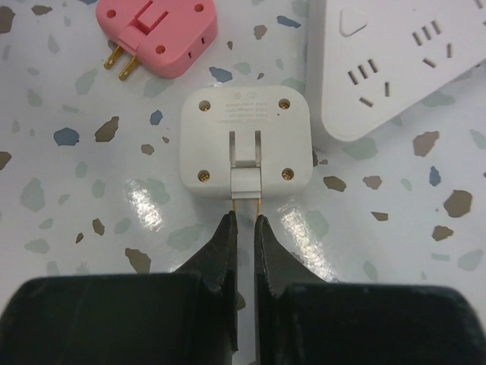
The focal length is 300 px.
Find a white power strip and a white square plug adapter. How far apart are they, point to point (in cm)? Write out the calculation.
White power strip: at (380, 55), depth ≈ 15.3 cm
White square plug adapter: at (247, 146), depth ≈ 14.4 cm
Offset in the image plane ≈ 8.4 cm
Depth offset = 15.3 - 14.4 = 0.9 cm
Straight-line distance = √(offset in the image plane² + depth offset²) = √(8.4² + 0.9²) = 8.4 cm
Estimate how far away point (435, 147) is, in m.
0.18
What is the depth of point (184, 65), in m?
0.18
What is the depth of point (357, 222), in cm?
17.3
